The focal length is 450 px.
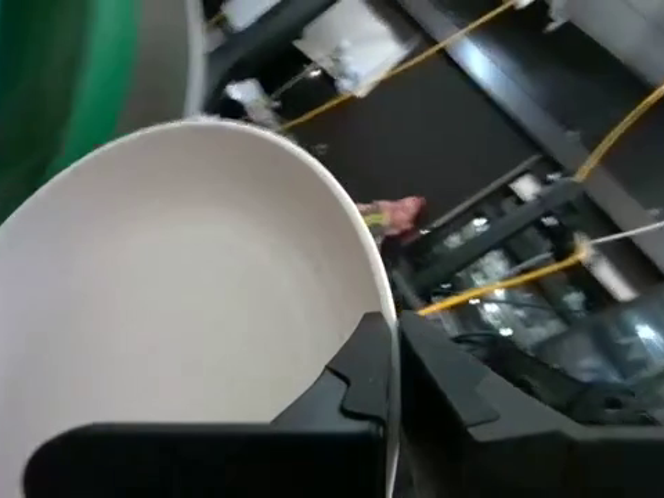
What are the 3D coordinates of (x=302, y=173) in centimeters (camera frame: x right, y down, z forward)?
(-0.9, -2.3, 13.9)

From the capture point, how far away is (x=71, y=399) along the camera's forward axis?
0.500ft

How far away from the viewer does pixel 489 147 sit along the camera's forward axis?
3.323 m

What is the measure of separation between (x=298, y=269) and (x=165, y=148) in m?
0.066

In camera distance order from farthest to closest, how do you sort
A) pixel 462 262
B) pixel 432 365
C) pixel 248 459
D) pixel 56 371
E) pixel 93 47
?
pixel 462 262
pixel 93 47
pixel 56 371
pixel 432 365
pixel 248 459

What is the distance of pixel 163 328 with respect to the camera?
0.161 m

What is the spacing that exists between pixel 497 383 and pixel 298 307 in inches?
3.49

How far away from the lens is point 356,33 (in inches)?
147.42

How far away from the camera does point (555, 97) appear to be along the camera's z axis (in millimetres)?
3259

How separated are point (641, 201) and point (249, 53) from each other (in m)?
2.667

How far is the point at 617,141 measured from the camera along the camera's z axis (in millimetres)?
3047

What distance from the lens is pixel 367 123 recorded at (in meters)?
3.529

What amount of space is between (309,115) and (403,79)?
0.801m

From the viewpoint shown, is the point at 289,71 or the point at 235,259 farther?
the point at 289,71

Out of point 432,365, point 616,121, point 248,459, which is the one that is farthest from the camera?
point 616,121

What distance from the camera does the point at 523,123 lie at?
10.712 ft

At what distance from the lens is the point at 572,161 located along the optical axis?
10.281ft

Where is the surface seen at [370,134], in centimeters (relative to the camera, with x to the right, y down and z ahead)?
(29.8, -89.1, 350.8)

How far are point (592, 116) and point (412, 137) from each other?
1281mm

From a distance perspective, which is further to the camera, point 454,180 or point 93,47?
point 454,180

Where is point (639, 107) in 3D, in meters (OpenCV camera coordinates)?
(2.129, -0.981, 3.039)

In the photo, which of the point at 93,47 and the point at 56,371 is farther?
the point at 93,47

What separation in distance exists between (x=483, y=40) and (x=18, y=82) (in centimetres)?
383.2
